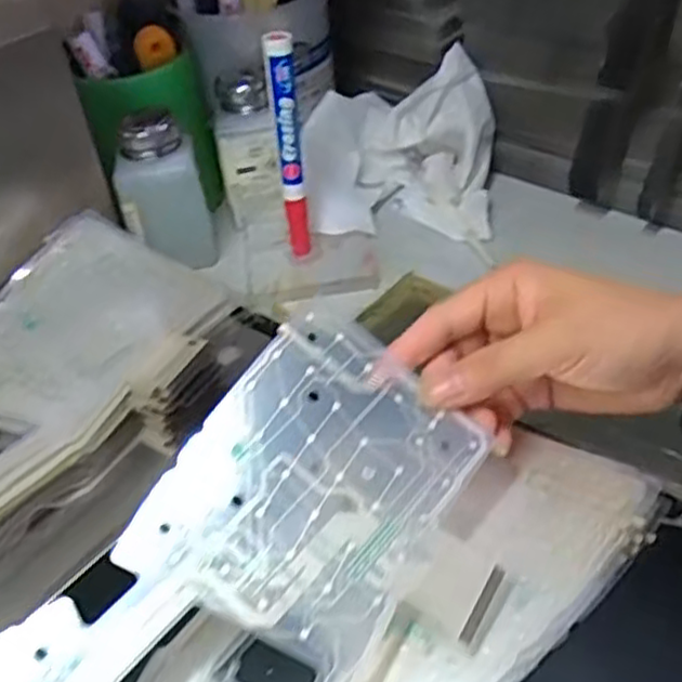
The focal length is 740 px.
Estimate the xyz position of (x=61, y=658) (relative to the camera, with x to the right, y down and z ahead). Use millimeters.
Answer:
(-94, 107, 248)

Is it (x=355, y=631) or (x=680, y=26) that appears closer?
(x=355, y=631)

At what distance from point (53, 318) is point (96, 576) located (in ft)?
0.65

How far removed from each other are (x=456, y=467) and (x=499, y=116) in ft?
1.04

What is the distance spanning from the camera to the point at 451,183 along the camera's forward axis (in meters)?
0.53

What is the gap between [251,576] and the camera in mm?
271

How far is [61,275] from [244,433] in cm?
20.6

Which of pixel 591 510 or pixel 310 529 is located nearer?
pixel 310 529

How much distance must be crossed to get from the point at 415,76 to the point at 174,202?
0.23 meters

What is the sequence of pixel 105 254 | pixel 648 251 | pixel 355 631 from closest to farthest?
pixel 355 631 < pixel 105 254 < pixel 648 251

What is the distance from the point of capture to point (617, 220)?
0.50m

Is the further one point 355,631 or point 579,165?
point 579,165

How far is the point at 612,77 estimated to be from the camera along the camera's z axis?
0.42 metres

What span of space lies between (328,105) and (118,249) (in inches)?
7.51

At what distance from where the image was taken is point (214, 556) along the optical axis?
0.895 ft

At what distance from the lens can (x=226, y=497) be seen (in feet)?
0.94

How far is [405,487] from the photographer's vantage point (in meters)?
0.29

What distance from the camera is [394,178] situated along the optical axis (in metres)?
0.56

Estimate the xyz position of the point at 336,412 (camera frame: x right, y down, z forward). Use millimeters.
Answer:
(-2, 30, 307)

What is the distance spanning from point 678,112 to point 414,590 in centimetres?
32.1

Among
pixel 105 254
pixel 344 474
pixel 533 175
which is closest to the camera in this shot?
pixel 344 474

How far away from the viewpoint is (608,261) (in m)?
0.51

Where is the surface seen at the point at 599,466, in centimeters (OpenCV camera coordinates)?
(11.6, 5.6, 33.0)
